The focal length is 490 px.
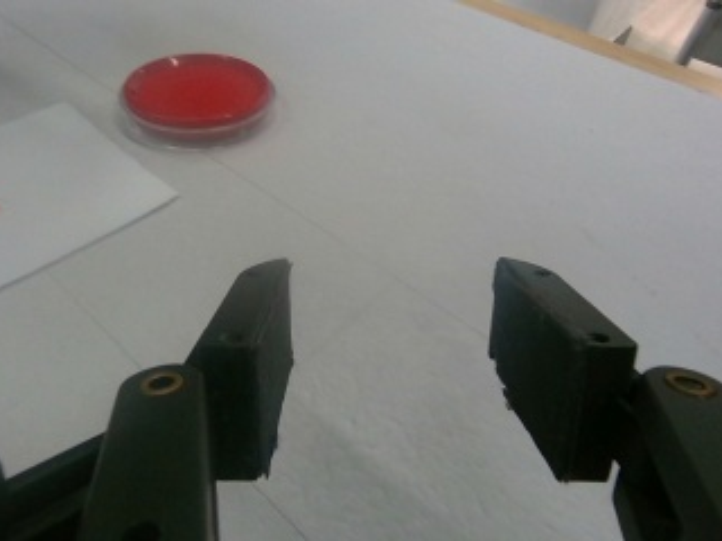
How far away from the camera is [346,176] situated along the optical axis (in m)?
0.237

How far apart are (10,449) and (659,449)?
15.7cm

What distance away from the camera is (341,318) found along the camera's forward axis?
0.178m

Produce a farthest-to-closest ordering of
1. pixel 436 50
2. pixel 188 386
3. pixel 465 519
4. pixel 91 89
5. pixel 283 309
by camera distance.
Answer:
pixel 436 50
pixel 91 89
pixel 465 519
pixel 283 309
pixel 188 386

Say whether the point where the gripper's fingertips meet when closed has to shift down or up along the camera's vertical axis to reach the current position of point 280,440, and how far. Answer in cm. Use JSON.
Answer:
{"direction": "down", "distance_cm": 4.4}

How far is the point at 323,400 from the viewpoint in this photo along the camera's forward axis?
0.510 ft

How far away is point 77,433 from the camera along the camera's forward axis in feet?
0.457

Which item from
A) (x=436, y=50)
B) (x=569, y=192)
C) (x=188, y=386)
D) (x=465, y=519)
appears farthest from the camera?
(x=436, y=50)

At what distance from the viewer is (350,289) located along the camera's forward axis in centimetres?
18.8

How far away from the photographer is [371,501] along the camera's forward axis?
136 millimetres

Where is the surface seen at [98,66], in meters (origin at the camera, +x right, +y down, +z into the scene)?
(-0.158, -0.122, 0.288)

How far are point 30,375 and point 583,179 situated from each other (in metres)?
0.256

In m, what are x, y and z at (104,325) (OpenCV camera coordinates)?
(-0.088, 0.019, 0.165)

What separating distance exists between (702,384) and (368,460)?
97 mm

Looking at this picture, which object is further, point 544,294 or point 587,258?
point 587,258

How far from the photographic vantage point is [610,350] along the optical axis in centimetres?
6.9

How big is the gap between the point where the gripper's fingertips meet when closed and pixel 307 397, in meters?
0.059

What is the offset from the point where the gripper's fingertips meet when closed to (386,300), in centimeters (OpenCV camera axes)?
(0.4, 0.5, 7.3)

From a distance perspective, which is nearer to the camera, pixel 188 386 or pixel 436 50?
pixel 188 386

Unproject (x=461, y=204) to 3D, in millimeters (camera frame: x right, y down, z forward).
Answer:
(47, -31, 231)

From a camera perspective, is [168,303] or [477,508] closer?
[477,508]

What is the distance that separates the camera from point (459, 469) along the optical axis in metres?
0.145

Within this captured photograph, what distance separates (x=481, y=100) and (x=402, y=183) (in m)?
0.106

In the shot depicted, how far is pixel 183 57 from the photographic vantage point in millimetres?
274

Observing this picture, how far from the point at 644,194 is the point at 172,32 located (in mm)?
309

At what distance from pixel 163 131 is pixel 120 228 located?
0.061 metres

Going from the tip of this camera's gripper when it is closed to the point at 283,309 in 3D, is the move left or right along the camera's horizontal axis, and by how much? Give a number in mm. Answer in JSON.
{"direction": "left", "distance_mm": 20}
